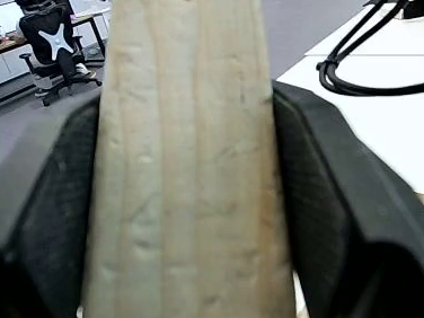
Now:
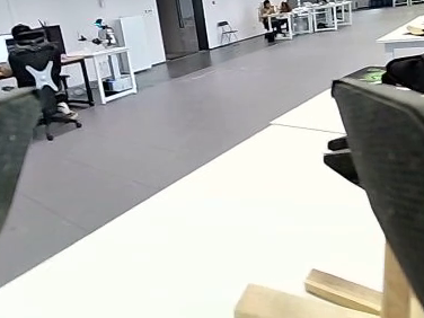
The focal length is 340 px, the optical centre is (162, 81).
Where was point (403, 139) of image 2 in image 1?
on the gripper
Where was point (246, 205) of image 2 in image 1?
hidden
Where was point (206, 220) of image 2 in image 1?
hidden
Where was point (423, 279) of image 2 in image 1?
on the gripper
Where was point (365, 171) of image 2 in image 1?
on the gripper
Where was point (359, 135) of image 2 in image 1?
on the gripper
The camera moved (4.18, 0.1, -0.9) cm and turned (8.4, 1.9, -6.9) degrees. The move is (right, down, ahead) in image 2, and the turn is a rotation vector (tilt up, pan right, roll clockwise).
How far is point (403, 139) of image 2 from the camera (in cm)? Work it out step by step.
Same point in image 1: it moves with the camera, so can't triangulate
Depth ~ 6.6 cm
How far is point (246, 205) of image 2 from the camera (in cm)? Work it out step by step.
Same point in image 1: hidden, so can't triangulate
Depth ~ 52.0 cm
